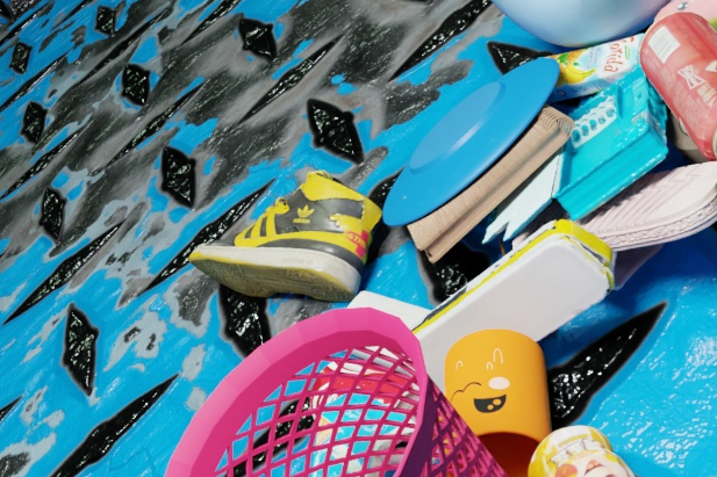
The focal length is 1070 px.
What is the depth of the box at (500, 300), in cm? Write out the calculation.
Edges: (424, 361), (606, 243)
True size parallel to the image plane ≈ 16.6 cm
Size in pixels = √((606 − 424)² + (361 − 243)²) = 217 px
Depth = focal length × true size ÷ size in pixels = 1070 × 16.6 ÷ 217 = 81.9 cm
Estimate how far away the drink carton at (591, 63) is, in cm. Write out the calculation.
Edges: (551, 98), (643, 34)
True size parallel to the image plane ≈ 10.9 cm
Size in pixels = √((643 − 551)² + (98 − 34)²) = 112 px
Depth = focal length × true size ÷ size in pixels = 1070 × 10.9 ÷ 112 = 104.1 cm
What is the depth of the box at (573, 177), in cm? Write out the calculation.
Edges: (483, 238), (664, 104)
True size parallel to the image plane ≈ 19.1 cm
Size in pixels = √((664 − 483)² + (238 − 104)²) = 225 px
Depth = focal length × true size ÷ size in pixels = 1070 × 19.1 ÷ 225 = 90.8 cm
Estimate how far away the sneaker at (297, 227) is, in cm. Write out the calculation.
Edges: (189, 257), (367, 257)
True size parallel to the image plane ≈ 18.3 cm
Size in pixels = 367 − 189 = 178 px
Depth = focal length × true size ÷ size in pixels = 1070 × 18.3 ÷ 178 = 110.0 cm
